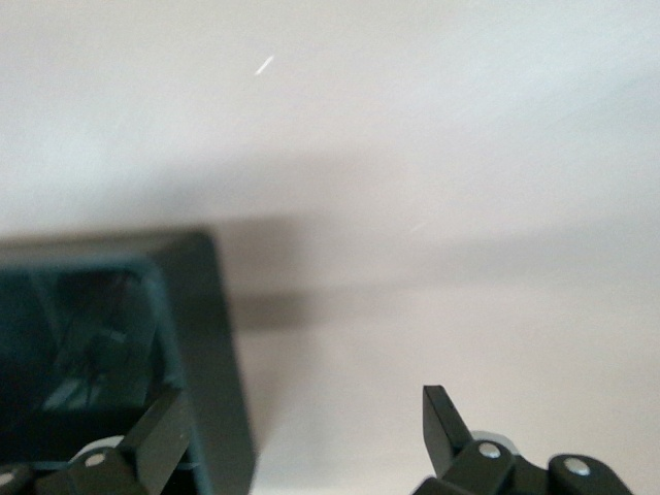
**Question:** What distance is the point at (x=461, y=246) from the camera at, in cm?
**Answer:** 28.3 cm.

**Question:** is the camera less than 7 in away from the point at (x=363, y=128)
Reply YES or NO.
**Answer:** NO.

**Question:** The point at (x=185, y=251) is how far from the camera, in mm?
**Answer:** 238 mm.

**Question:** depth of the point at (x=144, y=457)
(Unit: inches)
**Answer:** 4.5 in.

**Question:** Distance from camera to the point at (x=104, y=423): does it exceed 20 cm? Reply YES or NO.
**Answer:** YES.

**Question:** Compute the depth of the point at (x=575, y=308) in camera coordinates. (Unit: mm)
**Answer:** 287 mm.

